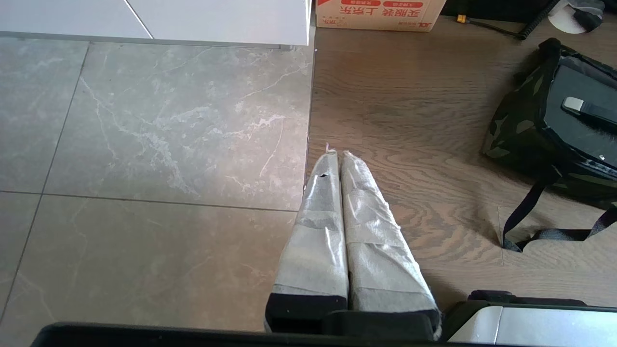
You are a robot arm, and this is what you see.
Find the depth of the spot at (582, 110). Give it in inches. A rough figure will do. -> 23
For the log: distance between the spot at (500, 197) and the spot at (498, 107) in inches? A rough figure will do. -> 9
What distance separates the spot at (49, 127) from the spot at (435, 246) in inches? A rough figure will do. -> 39
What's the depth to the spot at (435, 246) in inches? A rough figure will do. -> 27
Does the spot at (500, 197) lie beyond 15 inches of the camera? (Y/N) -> Y.
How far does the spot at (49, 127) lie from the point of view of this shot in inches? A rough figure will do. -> 30
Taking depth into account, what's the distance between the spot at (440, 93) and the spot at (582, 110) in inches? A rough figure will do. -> 11
